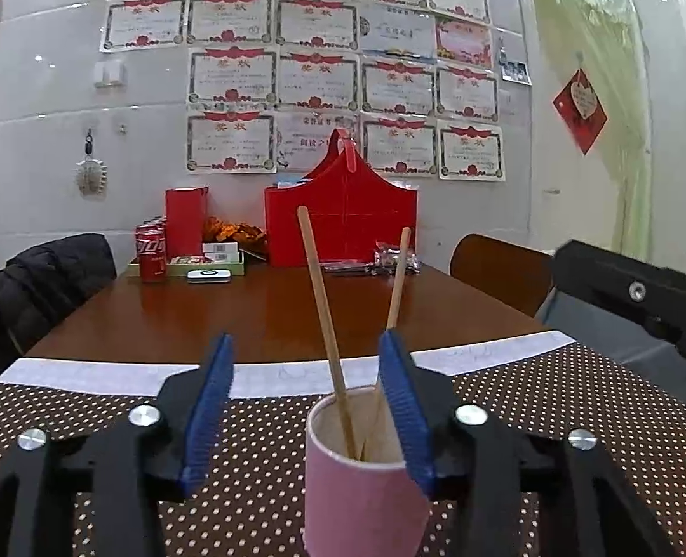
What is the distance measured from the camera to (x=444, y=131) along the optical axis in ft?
4.04

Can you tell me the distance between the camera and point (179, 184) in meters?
1.07

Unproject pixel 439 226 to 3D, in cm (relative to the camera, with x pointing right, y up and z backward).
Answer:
(33.2, 17.5, -130.8)

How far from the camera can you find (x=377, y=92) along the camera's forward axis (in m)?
1.14

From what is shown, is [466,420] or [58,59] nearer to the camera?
[466,420]

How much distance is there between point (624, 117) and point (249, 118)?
6.085 ft

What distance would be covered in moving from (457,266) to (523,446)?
1123mm

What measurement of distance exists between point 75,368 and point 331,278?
1.992 ft

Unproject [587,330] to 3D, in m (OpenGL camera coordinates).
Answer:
(0.455, -0.105, -0.622)

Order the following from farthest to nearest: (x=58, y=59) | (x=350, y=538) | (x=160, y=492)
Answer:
1. (x=58, y=59)
2. (x=350, y=538)
3. (x=160, y=492)

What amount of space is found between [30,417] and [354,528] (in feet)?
1.09

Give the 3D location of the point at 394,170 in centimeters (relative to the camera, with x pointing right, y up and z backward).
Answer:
(17.1, 34.5, -122.1)

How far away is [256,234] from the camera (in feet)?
3.47

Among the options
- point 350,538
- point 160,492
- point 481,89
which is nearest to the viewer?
point 160,492

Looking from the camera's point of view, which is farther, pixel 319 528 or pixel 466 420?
pixel 319 528

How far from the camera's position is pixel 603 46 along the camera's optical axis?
1.35m

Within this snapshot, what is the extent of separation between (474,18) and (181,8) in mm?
1035

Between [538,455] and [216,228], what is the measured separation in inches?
41.23

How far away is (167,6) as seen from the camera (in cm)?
90.6

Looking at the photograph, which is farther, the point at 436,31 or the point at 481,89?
the point at 481,89

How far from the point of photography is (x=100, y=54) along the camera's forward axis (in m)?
0.89

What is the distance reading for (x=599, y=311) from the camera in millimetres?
611

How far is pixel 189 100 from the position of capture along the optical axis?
39.83 inches
